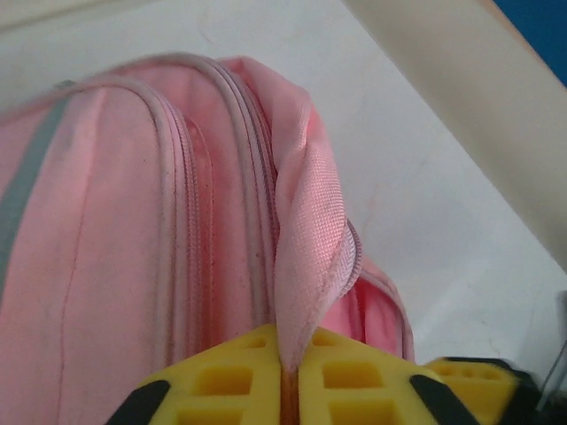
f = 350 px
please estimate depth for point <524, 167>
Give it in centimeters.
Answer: 54.2 centimeters
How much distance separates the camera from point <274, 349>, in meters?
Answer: 0.076 meters
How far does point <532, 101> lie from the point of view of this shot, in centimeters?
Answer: 48.6 centimeters
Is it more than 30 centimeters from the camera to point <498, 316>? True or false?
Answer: True
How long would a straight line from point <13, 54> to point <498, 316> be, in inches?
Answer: 26.0 inches
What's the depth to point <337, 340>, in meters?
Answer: 0.082 meters
